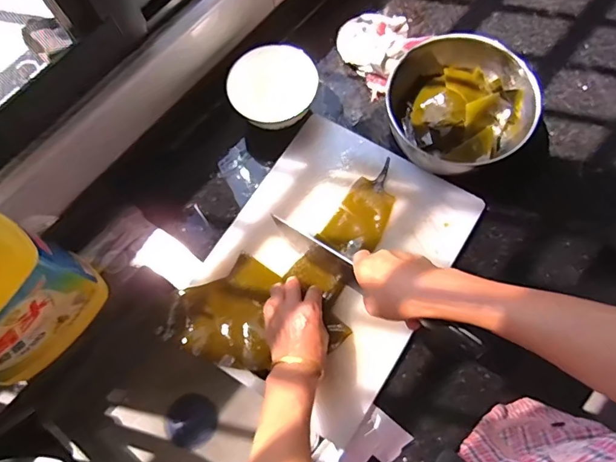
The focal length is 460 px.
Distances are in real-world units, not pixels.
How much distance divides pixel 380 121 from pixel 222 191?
0.880 ft

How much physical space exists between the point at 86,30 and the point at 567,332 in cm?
58.4

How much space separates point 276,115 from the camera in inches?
26.22

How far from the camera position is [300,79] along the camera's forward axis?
0.681m

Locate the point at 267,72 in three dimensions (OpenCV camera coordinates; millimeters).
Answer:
(-57, -228, 685)

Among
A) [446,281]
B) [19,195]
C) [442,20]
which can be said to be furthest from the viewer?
[442,20]

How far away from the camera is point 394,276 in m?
0.437

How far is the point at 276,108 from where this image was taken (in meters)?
0.670

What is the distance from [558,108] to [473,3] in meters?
0.231

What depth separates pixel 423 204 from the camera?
654mm

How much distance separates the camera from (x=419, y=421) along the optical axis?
0.571 meters

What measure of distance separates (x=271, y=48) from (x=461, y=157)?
323 millimetres

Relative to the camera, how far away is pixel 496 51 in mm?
663

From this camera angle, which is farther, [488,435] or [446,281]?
[488,435]

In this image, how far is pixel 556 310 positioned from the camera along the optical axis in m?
0.360

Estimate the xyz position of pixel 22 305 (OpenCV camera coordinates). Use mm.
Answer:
(-305, 81, 497)

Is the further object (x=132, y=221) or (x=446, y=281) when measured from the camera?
(x=132, y=221)

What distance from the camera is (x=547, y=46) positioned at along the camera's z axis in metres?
0.758

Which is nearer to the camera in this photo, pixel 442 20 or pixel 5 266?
pixel 5 266

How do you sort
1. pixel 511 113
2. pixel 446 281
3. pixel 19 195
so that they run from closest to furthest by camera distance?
pixel 446 281 < pixel 19 195 < pixel 511 113

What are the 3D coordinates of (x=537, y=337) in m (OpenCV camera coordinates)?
(0.190, 0.088, 0.369)

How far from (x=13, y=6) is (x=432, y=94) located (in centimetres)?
60.7

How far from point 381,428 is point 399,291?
24.3 cm
